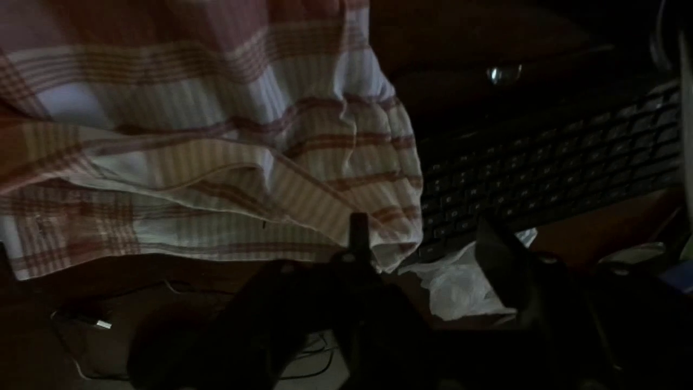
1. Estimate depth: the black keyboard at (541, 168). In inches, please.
12 in
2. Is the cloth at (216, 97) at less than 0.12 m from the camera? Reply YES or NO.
NO
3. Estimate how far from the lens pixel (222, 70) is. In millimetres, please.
200 mm
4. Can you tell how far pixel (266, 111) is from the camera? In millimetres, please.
215 mm
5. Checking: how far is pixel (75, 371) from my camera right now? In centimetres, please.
39 cm
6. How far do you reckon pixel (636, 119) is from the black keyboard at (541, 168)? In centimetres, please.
7 cm
